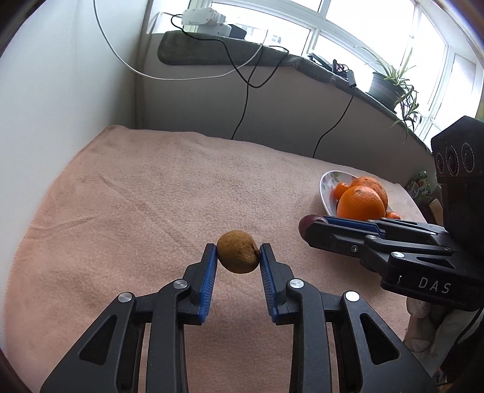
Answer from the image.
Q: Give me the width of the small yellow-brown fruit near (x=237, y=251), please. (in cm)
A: 2.5 cm.
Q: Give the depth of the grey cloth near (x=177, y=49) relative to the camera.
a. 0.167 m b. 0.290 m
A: b
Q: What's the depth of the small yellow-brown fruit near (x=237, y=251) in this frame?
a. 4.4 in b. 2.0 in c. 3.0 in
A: a
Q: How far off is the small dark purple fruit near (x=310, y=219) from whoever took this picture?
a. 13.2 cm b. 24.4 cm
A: a
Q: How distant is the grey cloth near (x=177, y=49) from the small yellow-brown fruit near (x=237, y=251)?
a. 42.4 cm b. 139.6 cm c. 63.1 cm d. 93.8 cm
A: a
